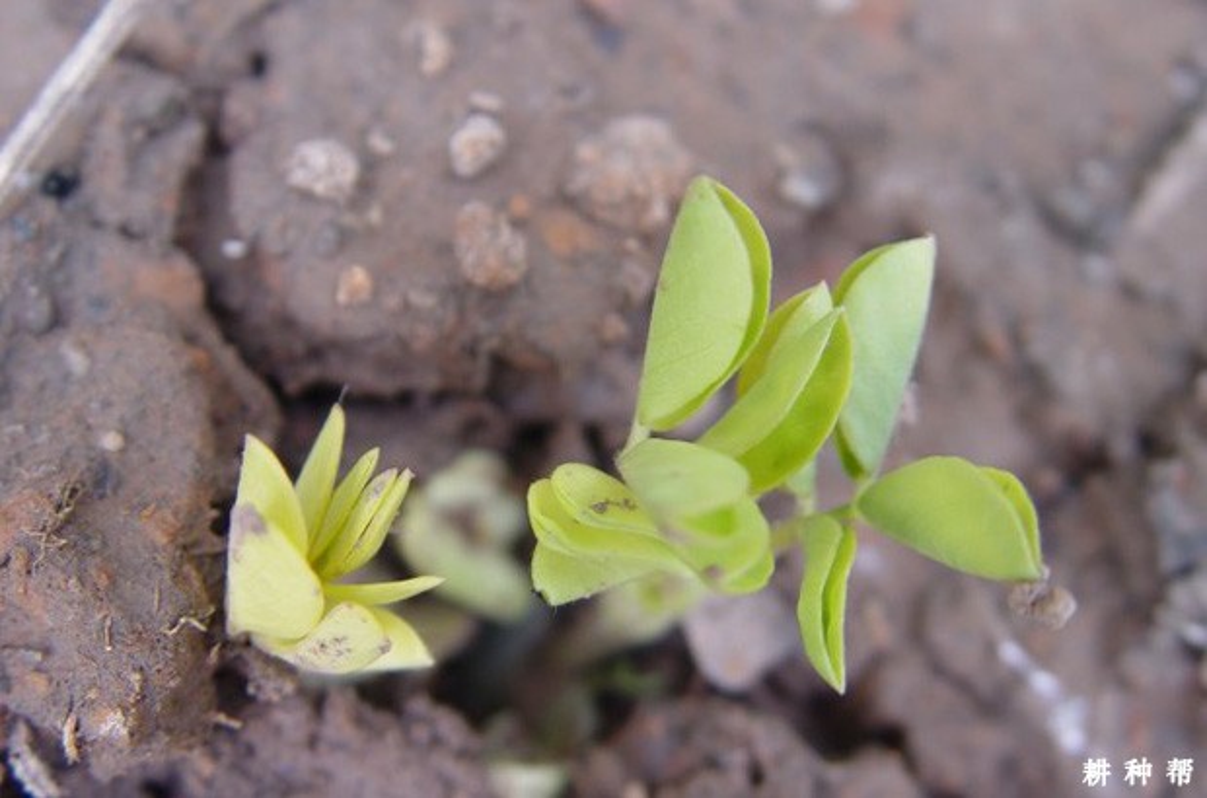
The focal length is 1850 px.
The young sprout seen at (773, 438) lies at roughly 131 millimetres from the camera.
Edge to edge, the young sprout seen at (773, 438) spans 35 millimetres.
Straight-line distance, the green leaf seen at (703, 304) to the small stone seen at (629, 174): 37 millimetres.
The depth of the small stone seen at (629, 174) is 162 millimetres.
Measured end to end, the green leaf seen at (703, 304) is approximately 17 millimetres.
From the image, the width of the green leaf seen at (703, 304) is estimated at 8 millimetres.
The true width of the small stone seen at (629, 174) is 10 millimetres.
